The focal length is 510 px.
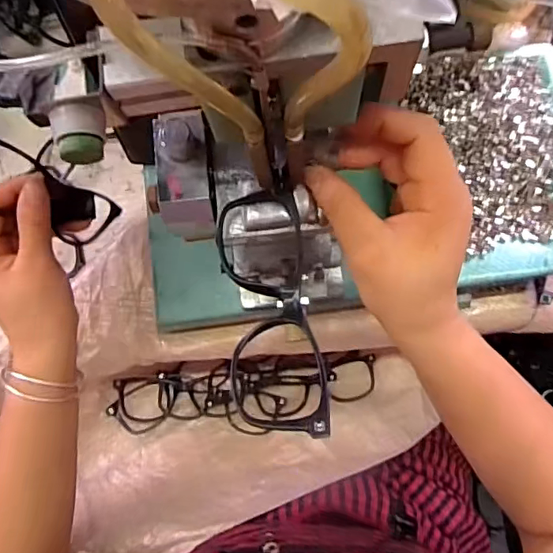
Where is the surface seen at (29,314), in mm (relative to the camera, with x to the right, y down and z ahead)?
(-172, 26, 357)

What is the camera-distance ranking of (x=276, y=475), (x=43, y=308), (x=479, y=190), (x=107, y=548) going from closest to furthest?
(x=43, y=308) → (x=479, y=190) → (x=107, y=548) → (x=276, y=475)

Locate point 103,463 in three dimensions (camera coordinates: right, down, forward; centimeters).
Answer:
(-18.2, 19.7, 53.9)

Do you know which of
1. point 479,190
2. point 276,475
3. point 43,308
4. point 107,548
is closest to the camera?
point 43,308

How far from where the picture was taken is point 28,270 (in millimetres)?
347

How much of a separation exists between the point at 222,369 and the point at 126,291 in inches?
6.22

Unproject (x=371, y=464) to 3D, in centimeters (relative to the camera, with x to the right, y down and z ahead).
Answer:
(9.4, 18.6, 50.7)

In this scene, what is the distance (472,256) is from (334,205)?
0.577 feet

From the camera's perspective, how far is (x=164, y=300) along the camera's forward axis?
443mm

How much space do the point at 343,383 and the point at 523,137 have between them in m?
0.301

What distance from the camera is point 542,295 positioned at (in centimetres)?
44.5

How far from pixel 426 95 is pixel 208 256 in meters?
0.223

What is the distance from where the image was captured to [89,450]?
1.787ft

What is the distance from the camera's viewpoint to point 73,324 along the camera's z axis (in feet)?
1.254

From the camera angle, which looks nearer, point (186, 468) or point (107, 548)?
point (107, 548)

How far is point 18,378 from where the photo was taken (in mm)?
370

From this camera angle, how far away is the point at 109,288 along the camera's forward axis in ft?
1.546

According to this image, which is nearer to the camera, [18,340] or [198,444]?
[18,340]

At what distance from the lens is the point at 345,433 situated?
53.7cm

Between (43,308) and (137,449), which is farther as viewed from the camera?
(137,449)

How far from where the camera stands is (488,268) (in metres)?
0.403

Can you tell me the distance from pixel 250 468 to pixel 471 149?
0.365 m

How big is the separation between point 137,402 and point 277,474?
0.173 metres
